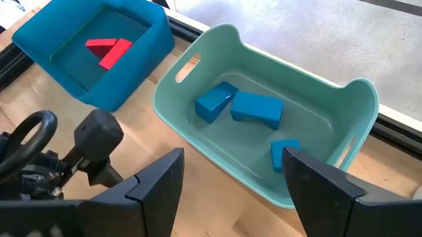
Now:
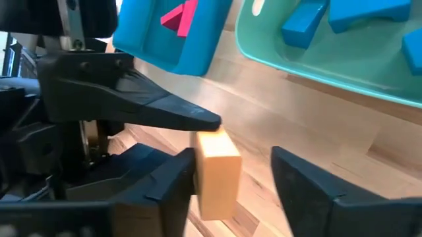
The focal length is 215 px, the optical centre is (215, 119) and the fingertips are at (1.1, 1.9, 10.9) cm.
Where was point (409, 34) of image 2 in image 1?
[275, 141]
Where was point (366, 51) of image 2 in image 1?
[249, 142]
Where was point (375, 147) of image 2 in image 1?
[239, 223]
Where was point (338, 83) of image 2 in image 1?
[221, 164]
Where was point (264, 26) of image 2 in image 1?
[181, 93]
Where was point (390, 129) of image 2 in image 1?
[252, 209]
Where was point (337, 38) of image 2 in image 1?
[234, 124]
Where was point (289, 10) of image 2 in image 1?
[206, 89]
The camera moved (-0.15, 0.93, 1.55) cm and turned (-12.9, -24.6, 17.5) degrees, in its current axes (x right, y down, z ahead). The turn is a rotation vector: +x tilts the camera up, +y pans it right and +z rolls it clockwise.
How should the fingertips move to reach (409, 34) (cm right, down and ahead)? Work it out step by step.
In image 1: (275, 141)
Lens distortion: small, but the shift is too small to rely on once the turn is undone
Depth ≈ 17.4 cm
Right of the camera ≈ 16.0 cm
Down from the camera ≈ -7.0 cm
Offset = (right, down, depth) - fingertips = (16.0, -7.0, 17.4) - (1.1, 1.9, 10.9) = (14.9, -8.9, 6.5) cm
Would closing now pinch that exact spot? no
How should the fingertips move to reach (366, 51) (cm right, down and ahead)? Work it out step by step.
In image 1: (249, 142)
Lens distortion: small, but the shift is too small to rely on once the turn is undone
Depth ≈ 21.6 cm
Right of the camera ≈ 15.4 cm
Down from the camera ≈ -7.0 cm
Offset = (right, down, depth) - fingertips = (15.4, -7.0, 21.6) - (1.1, 1.9, 10.9) = (14.3, -8.9, 10.7) cm
Would closing now pinch that exact spot? no
